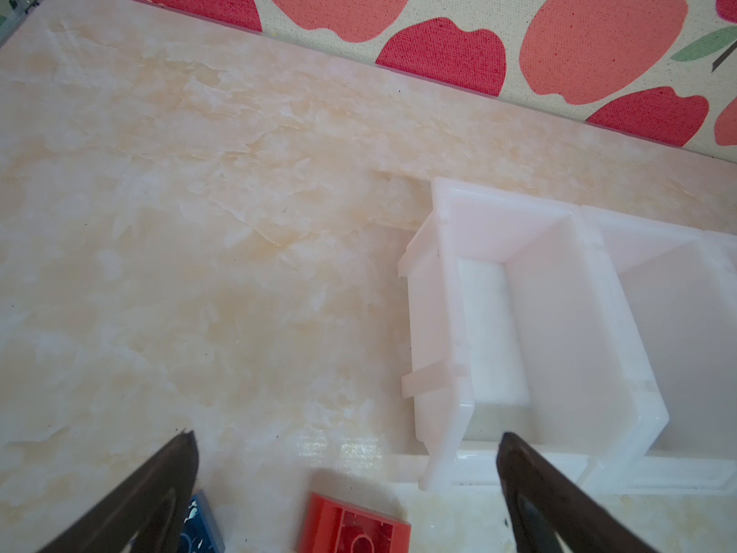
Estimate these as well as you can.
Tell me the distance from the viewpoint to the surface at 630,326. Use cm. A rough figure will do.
roughly 21 cm
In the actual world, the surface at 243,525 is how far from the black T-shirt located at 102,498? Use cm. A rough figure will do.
I can't answer that: there isn't a black T-shirt in the photo.
